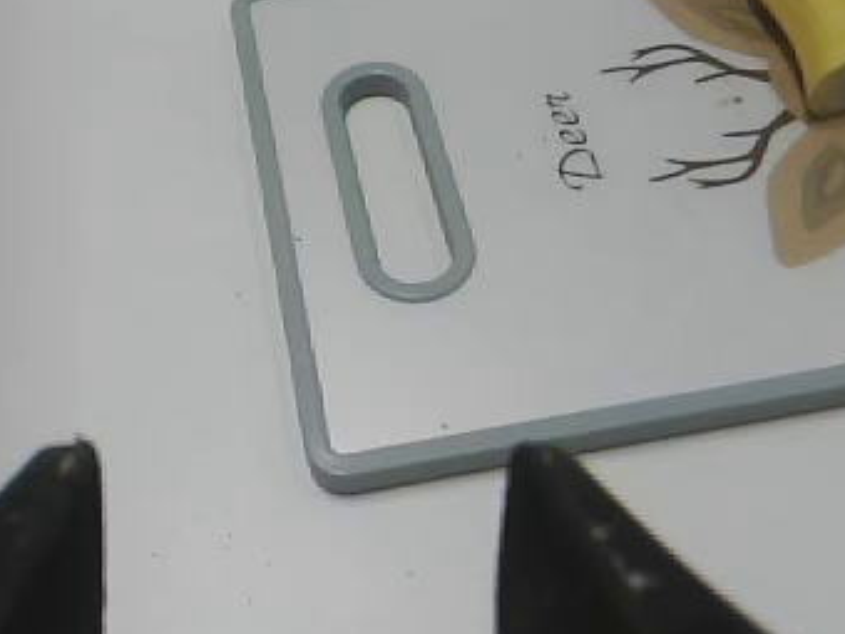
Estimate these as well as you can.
[request] Must the jaws be moved left so they line up with the cutting board at (x=664, y=254)? (Y/N)
[reply] N
[request] What's the approach-axis offset to the cutting board at (x=664, y=254) from the fingertips?
[reply] That'd be 26.3 cm.
